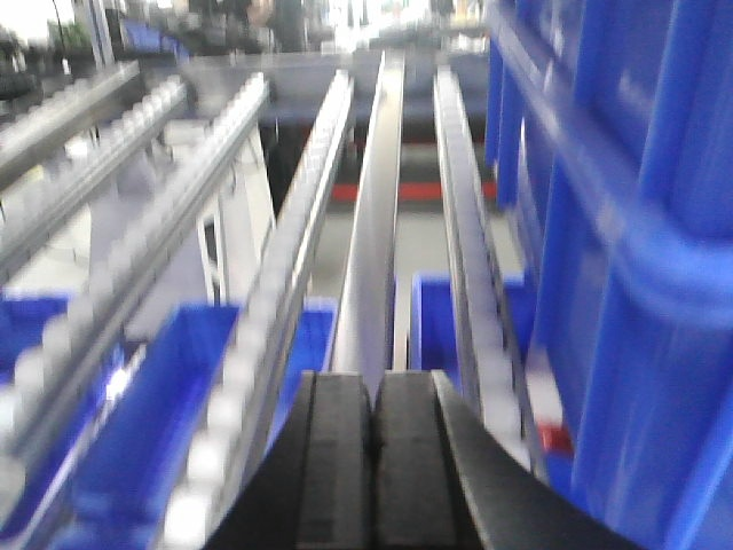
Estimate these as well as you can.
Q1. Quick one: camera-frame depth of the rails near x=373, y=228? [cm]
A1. 52.5 cm

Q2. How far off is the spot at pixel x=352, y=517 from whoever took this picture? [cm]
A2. 7.4 cm

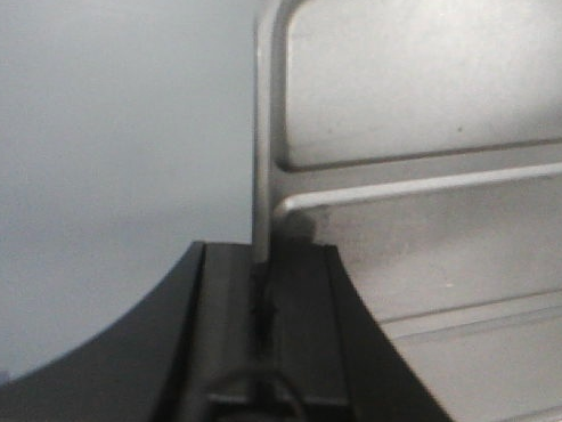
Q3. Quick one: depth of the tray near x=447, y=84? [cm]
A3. 13.5 cm

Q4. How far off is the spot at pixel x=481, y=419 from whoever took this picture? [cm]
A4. 19.3 cm

